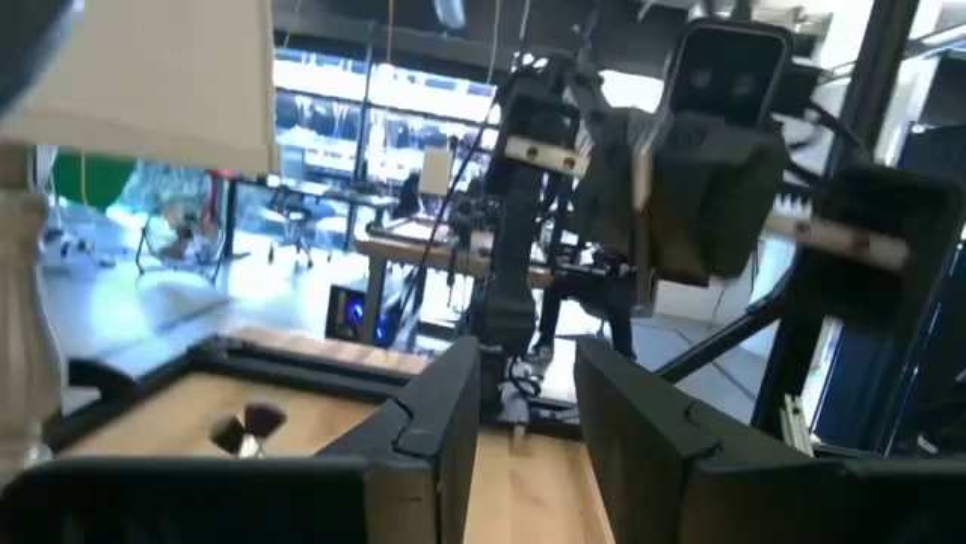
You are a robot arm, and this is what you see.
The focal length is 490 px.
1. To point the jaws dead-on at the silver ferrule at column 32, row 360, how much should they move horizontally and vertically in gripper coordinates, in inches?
10.8in left and 3.4in down
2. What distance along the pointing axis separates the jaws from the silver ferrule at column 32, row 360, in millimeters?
151mm
